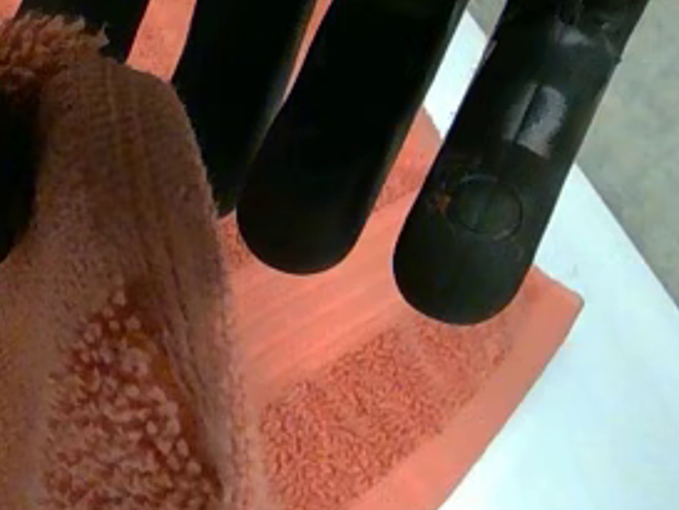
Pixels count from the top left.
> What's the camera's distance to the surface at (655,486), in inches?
It's 15.5 inches away.
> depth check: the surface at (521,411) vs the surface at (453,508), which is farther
The surface at (521,411) sits farther back.
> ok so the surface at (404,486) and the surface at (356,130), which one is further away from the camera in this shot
The surface at (404,486), by depth.
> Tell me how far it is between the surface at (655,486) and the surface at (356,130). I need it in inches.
Straight line: 12.2 inches.
